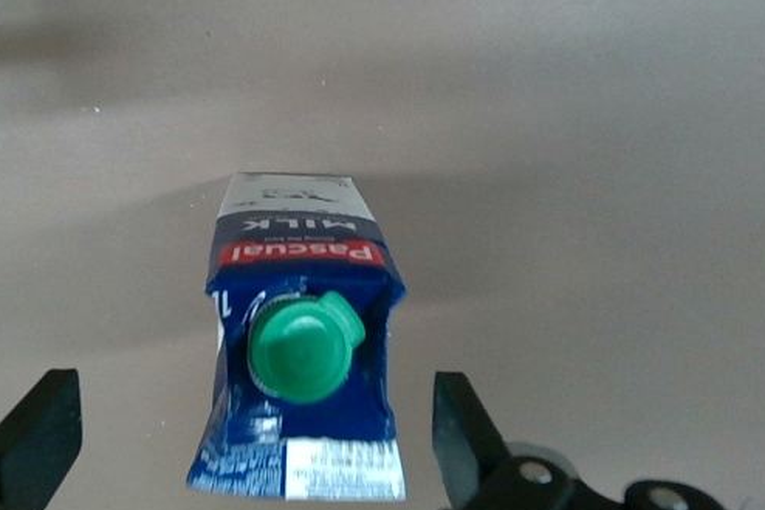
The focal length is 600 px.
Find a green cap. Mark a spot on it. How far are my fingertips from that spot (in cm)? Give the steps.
Where the fingertips would meet: pixel (256, 407), depth: about 16.4 cm
Green cap: pixel (301, 337), depth: about 17.3 cm
Forward = object depth - fingertip depth = 17.3 - 16.4 = 0.9 cm
Right of the fingertips: about 1.2 cm
Down from the fingertips: about -1.7 cm
Total distance = sqrt(forward^2 + right^2 + down^2) = sqrt(0.9^2 + 1.2^2 + (-1.7)^2) = 2.3 cm
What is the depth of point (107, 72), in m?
0.356
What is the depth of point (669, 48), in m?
0.374
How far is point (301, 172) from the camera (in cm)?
37.4
